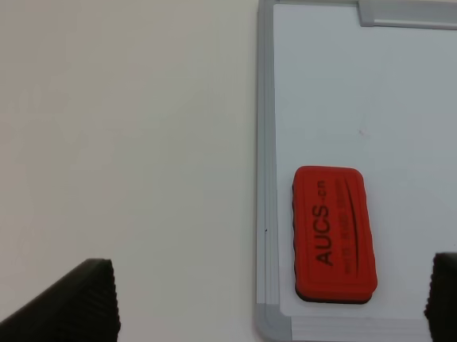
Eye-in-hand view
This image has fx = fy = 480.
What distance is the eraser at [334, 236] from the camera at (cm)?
The eraser at [334, 236] sits about 37.0 centimetres away.
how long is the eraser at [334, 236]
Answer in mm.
It's about 112 millimetres long.
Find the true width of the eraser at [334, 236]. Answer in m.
Somewhere near 0.059 metres.
